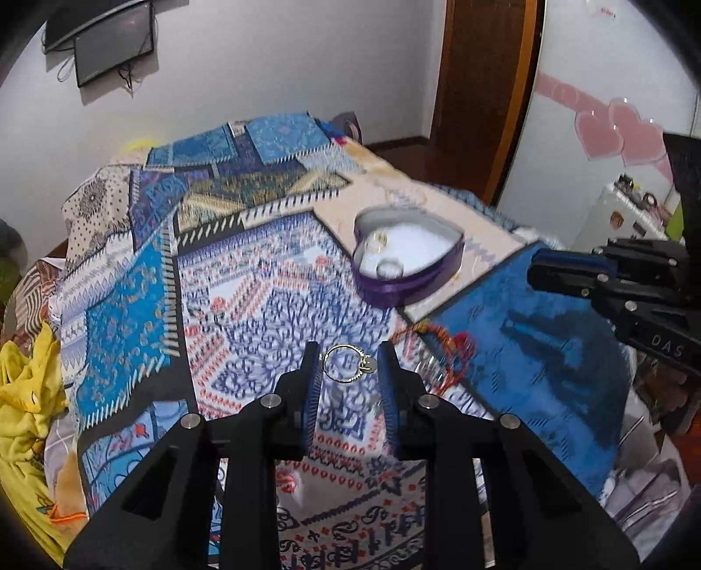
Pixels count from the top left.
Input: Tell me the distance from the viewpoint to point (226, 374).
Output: 6.8 inches.
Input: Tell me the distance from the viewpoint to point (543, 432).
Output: 4.8 inches.
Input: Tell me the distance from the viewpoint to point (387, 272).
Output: 8.3 inches.
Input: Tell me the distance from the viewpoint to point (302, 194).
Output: 12.9 inches.
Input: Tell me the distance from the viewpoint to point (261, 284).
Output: 9.5 inches.
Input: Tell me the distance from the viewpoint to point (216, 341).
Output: 7.5 inches.
